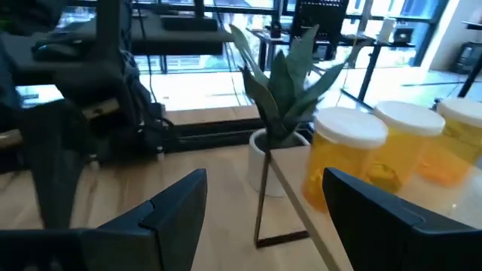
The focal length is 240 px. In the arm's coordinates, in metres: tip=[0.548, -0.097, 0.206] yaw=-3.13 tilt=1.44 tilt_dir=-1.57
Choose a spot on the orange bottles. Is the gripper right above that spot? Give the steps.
Orange bottles: pixel (347, 154)
Going straight down, the gripper lands: below the picture
Gap right in the picture ~ 0.054 m
Gap up in the picture ~ 0.042 m
Picture right, in the arm's axes = (cos(yaw), sin(yaw)) = (cos(-3.13), sin(-3.13)) = (-1.000, -0.012)
Picture up, in the arm's axes = (-sin(yaw), cos(yaw)) = (0.012, -1.000)
Move = gap right * picture right + gap up * picture up = 0.054 * (-1.000, -0.012) + 0.042 * (0.012, -1.000) = (-0.053, -0.043) m
Target = tip + move = (0.548, -0.097) + (-0.053, -0.043) = (0.495, -0.140) m
Distance to move = sqrt((-0.053)**2 + (-0.043)**2) = 0.068 m
Lined up (within 0.02 m)? 0.068 >= 0.02, so no
